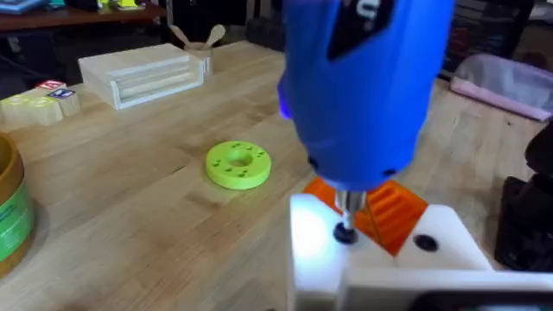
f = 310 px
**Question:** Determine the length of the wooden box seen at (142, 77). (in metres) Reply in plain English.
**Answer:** The true length of the wooden box seen at (142, 77), not its pixel size, is 0.221 metres.

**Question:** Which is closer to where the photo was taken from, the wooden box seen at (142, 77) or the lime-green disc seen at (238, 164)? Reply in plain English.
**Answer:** When the wooden box seen at (142, 77) and the lime-green disc seen at (238, 164) are compared by distance to the camera, the closer is the lime-green disc.

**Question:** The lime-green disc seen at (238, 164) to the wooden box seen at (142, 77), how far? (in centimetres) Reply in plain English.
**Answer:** The segment joining the lime-green disc seen at (238, 164) and the wooden box seen at (142, 77) has a length of 27.2 centimetres.

